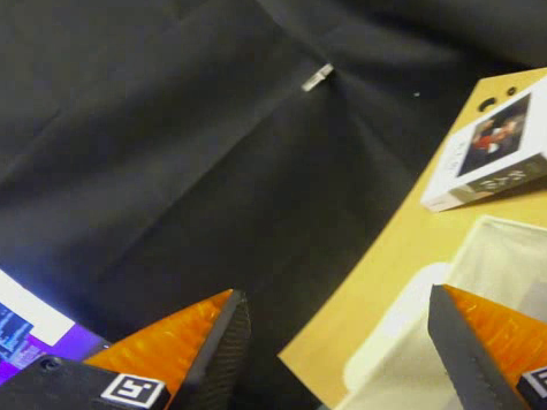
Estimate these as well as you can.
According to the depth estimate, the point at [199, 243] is 36.7 inches from the camera.
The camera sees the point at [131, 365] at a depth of 3.7 inches.
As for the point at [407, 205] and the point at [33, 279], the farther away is the point at [33, 279].
